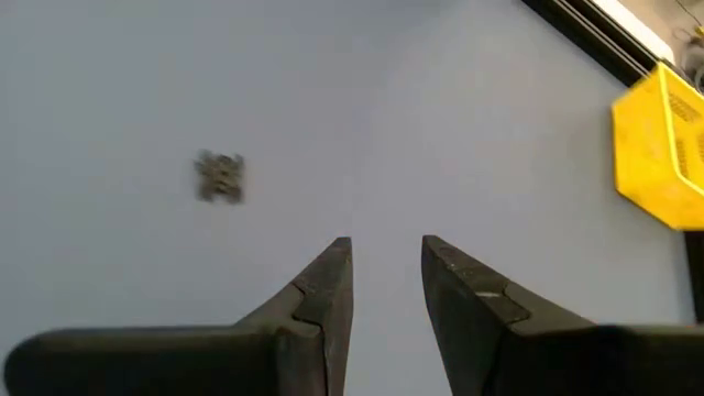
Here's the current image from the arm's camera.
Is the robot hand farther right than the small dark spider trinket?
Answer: Yes.
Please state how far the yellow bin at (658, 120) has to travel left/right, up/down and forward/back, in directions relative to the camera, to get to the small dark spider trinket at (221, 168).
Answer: 14.6 inches to the left, 2.3 inches down, 5.8 inches back.
